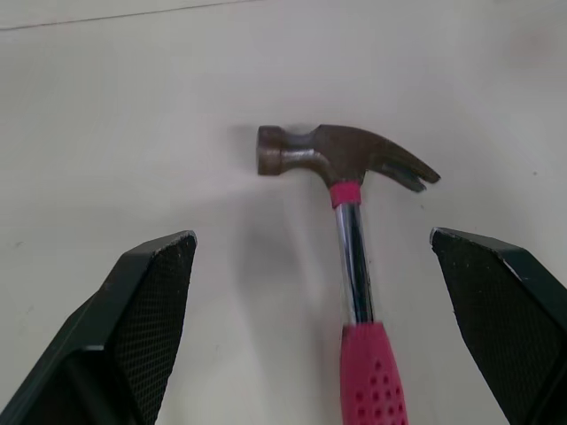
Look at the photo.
Who is nearer to the camera, the surface at column 304, row 329 or the surface at column 131, row 251?
the surface at column 131, row 251
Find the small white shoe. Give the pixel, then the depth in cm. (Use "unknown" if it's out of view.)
unknown
How far does the red-handled hammer near column 350, row 222 lie from the point of view of this shot? (Use "unknown" if it's out of view.)
roughly 13.2 centimeters
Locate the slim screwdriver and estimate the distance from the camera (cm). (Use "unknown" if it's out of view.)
unknown
Where along the depth axis is the surface at column 225, row 327, counting from the camera?
roughly 11.9 centimeters
